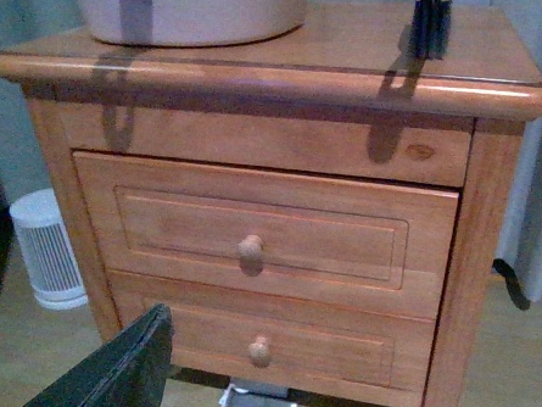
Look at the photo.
If I want the fingers aimed exactly at the dustpan, how do I shift them without going forward?
A. right: 17.2 cm, down: 2.1 cm
B. left: 17.2 cm, down: 2.1 cm
C. right: 17.2 cm, up: 2.1 cm
D. left: 17.2 cm, up: 2.1 cm
Answer: D.
How far ahead, along the approach direction, is the dustpan from the gripper fingers?
A. 64.3 cm
B. 21.1 cm
C. 12.1 cm
D. 36.8 cm
Answer: D.
